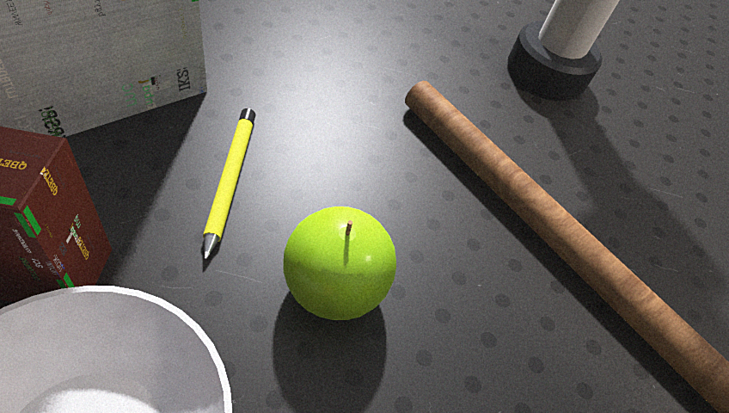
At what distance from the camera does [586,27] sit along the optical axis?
416mm

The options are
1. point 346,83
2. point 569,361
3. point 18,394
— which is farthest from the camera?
point 346,83

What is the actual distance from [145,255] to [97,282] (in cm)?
2.9

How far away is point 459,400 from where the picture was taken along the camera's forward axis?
0.279m

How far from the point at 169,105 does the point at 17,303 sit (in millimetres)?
185

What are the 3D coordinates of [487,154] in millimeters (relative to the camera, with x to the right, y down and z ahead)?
(88, -37, 366)

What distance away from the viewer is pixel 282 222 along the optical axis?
329 millimetres

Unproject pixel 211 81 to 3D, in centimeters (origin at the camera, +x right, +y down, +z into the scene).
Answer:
(-11.9, -9.8, 39.8)

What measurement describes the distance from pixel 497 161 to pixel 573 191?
0.249 feet

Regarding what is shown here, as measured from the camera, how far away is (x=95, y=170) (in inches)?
12.95

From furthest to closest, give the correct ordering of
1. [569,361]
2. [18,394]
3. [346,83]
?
1. [346,83]
2. [569,361]
3. [18,394]

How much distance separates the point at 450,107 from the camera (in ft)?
1.274

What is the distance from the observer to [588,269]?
1.071 ft

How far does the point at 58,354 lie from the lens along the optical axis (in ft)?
0.809

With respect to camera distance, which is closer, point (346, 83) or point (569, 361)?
point (569, 361)

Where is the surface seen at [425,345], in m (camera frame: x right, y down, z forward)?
(0.036, 0.080, 0.295)

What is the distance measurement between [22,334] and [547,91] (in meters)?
0.418

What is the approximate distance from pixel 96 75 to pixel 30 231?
0.149m

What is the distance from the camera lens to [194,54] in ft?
1.174

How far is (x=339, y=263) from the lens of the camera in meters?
0.254

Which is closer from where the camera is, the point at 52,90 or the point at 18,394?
the point at 18,394

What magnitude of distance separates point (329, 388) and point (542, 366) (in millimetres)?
127

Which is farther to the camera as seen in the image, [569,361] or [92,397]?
[569,361]
